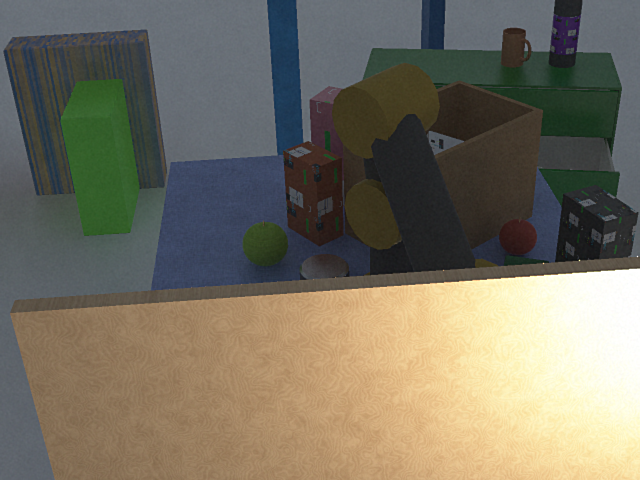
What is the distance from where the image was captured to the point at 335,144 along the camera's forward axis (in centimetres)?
171.2

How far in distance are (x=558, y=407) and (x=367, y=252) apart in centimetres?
76.2

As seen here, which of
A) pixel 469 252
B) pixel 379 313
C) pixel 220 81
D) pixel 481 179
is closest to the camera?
pixel 379 313

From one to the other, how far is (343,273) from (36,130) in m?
2.286

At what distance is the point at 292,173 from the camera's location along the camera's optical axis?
163.1 cm

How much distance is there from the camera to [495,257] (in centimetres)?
160.0

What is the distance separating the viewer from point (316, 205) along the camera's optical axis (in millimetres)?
1607

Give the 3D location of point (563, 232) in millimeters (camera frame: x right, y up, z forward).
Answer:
(390, 12, 1436)

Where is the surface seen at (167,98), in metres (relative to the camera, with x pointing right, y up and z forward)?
(-0.748, 0.694, 4.399)

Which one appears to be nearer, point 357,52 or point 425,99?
point 425,99

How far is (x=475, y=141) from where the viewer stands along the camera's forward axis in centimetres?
150.5

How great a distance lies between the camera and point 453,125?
1758 millimetres

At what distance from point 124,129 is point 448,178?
2089 mm

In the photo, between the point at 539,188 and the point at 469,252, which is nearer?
the point at 469,252

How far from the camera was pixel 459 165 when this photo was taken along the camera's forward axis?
59.15 inches

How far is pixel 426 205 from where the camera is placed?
120.8 centimetres

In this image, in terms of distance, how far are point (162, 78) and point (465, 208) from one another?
3337mm
